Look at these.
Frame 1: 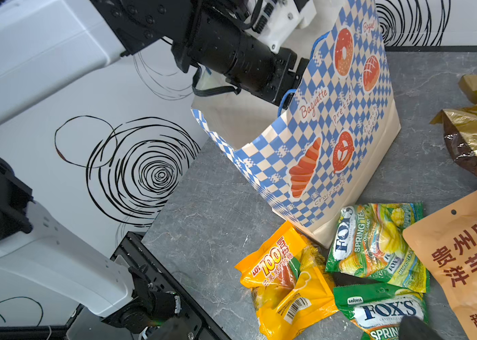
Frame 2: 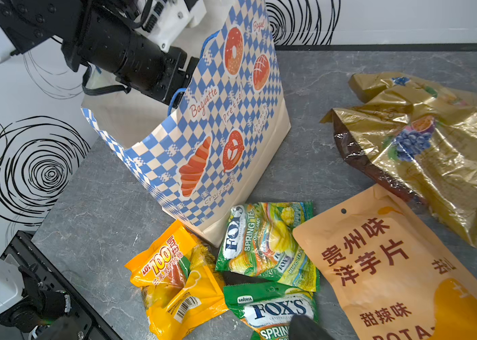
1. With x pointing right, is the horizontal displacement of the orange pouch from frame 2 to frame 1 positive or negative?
positive
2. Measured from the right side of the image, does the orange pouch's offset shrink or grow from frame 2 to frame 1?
shrink
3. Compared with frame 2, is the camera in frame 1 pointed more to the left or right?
left
